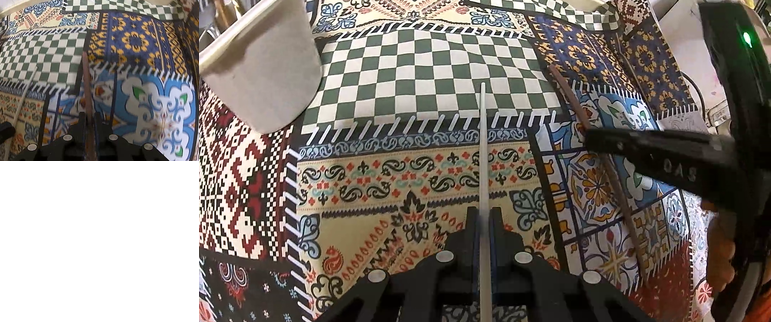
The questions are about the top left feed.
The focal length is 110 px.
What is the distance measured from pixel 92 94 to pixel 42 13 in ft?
0.683

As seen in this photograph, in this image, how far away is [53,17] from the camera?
19.3cm

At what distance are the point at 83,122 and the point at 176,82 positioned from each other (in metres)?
0.137

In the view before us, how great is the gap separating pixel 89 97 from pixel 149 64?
0.094 metres

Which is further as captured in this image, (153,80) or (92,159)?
(153,80)

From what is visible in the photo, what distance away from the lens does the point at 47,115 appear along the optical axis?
128mm

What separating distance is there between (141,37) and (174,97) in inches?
4.07

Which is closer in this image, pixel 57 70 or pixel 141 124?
pixel 141 124

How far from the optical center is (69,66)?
0.149 m

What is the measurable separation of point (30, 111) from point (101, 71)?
0.367 ft

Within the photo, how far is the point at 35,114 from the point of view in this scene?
0.423ft

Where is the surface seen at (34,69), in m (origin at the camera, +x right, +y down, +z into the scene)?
(-0.098, -0.019, 0.153)

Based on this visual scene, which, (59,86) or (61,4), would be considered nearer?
(59,86)

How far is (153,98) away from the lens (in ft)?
0.423

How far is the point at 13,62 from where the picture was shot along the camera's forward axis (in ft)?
0.530

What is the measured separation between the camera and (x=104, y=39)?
16.4 centimetres

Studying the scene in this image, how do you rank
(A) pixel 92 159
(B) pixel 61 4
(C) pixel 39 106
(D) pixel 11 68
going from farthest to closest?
(B) pixel 61 4
(D) pixel 11 68
(C) pixel 39 106
(A) pixel 92 159

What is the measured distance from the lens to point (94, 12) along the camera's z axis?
0.623 ft

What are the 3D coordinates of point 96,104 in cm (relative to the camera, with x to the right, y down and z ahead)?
(-0.4, 2.8, 13.0)

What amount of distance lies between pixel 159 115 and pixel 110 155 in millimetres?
90

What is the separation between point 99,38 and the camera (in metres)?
0.165

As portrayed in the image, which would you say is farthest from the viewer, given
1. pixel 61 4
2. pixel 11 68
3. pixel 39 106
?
pixel 61 4

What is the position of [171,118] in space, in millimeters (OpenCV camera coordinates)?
(95, 47, 119)
